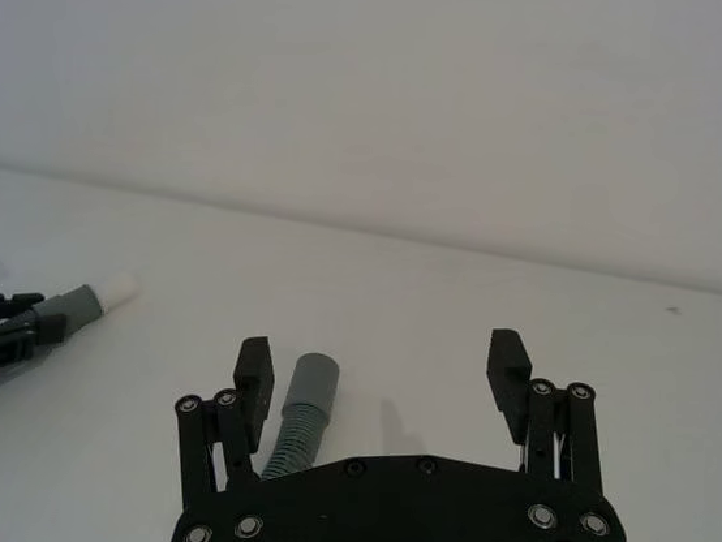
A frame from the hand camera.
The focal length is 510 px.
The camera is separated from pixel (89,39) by 17 in.
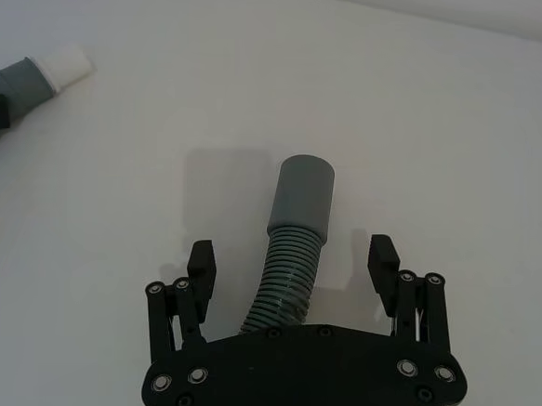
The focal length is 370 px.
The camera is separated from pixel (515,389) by 6 in.
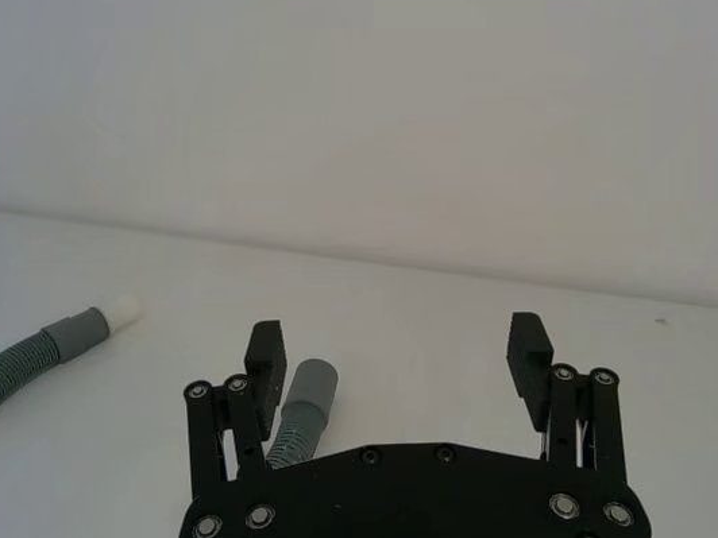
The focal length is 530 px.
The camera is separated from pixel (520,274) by 19 in.
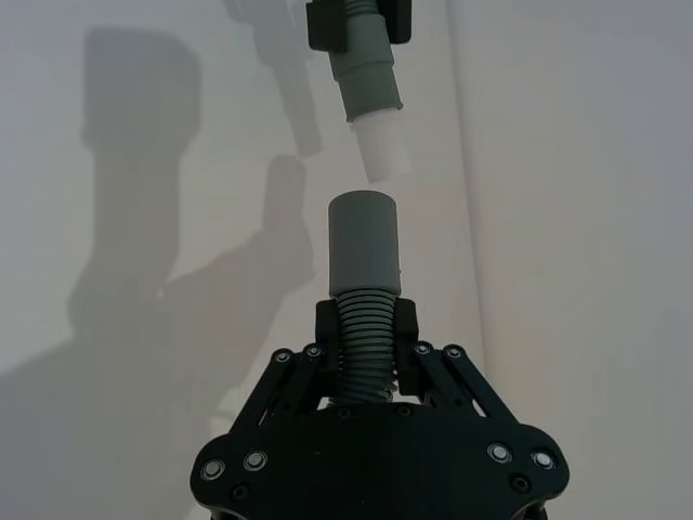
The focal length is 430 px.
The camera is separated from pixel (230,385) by 10 in.
